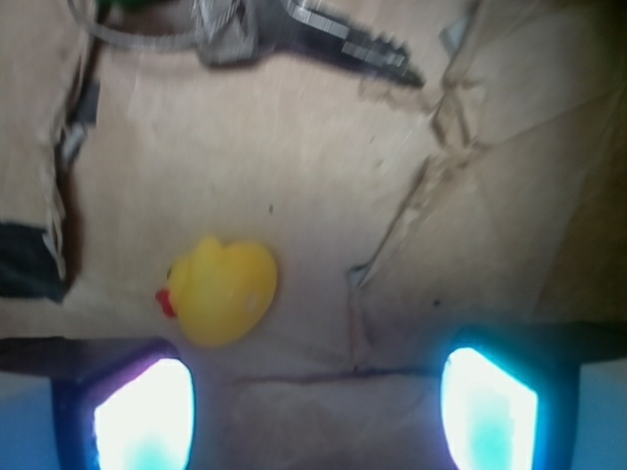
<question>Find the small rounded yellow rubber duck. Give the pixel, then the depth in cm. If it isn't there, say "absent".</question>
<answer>(221, 289), 8.8 centimetres</answer>
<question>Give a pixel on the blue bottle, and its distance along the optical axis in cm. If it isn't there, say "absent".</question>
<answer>absent</answer>
